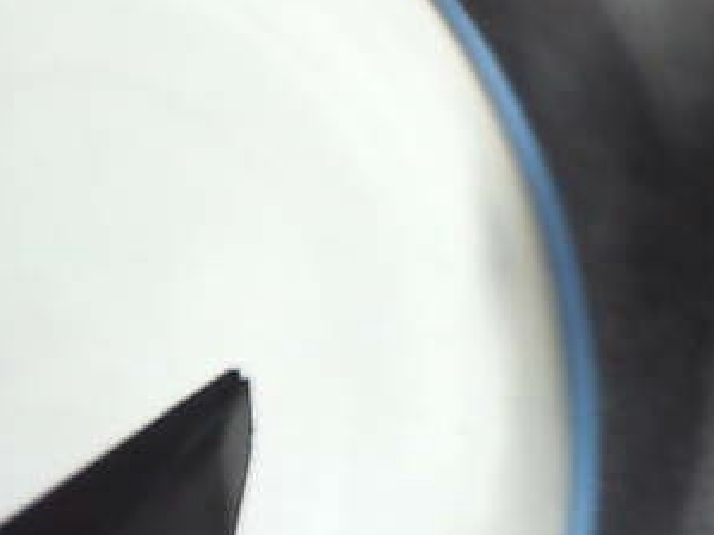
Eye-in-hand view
### If I'm looking through this camera, how far away is the white plate seen at (68, 173)? (Unit: centimeters)
About 20.4 cm.

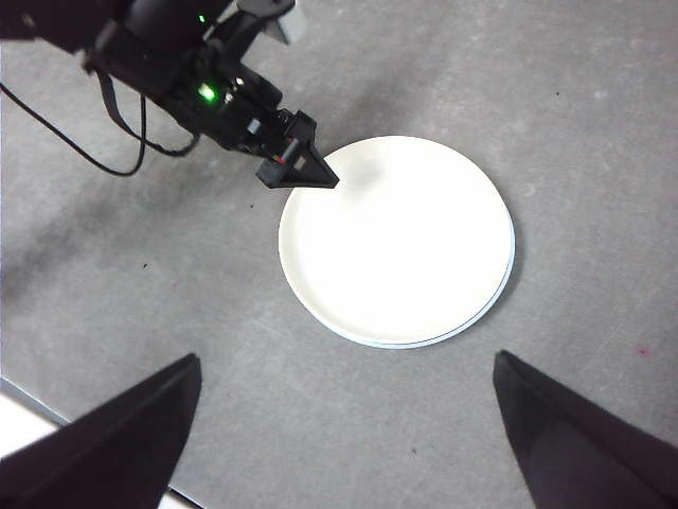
### If I'm looking through this camera, how far away is the white plate seen at (397, 239)? (Unit: centimeters)
About 44.7 cm.

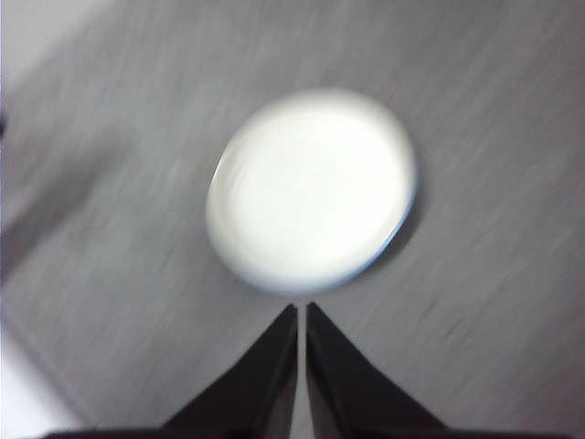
### If I'm looking through this camera, how far away is the white plate seen at (311, 187)? (Unit: centimeters)
About 45.0 cm.

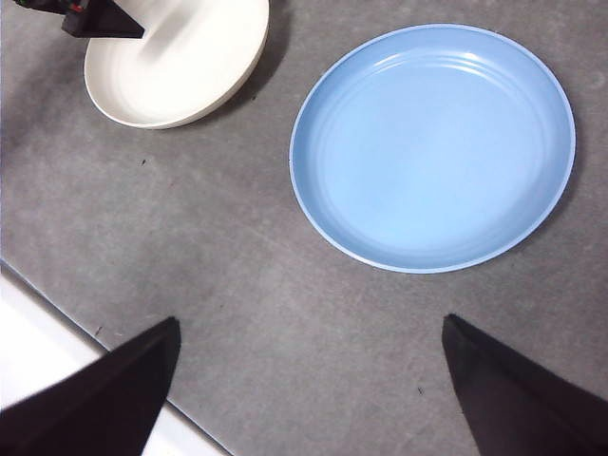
### If I'm looking through this camera, how far away is the blue plate seen at (432, 142)? (Unit: centimeters)
About 33.0 cm.

